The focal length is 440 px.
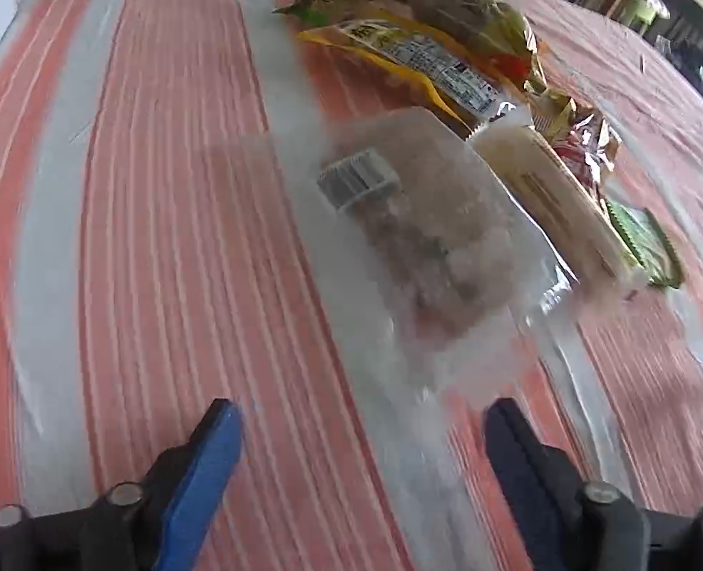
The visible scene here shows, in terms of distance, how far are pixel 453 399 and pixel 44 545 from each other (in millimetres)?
126

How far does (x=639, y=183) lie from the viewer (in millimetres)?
255

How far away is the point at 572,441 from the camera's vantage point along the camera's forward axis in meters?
0.142

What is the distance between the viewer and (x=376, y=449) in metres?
0.126

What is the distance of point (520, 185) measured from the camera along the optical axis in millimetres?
171

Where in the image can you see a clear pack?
(425, 231)

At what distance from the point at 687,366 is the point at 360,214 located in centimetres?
18.9

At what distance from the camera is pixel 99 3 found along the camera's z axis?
0.227 meters

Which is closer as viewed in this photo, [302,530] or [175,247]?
[302,530]

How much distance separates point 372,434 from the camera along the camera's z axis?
0.129m

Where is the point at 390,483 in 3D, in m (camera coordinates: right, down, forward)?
(0.012, 0.060, 0.122)

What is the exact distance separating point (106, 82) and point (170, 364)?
161 mm

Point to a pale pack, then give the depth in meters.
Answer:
(560, 201), 0.171 meters

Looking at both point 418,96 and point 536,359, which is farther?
point 418,96

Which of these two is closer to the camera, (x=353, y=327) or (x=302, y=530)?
(x=302, y=530)

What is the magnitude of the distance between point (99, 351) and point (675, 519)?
6.32 inches

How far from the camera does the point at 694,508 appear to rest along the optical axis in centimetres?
13.5

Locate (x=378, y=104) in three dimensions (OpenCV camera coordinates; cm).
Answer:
(1.4, -9.6, 21.7)

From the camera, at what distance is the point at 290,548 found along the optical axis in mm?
105
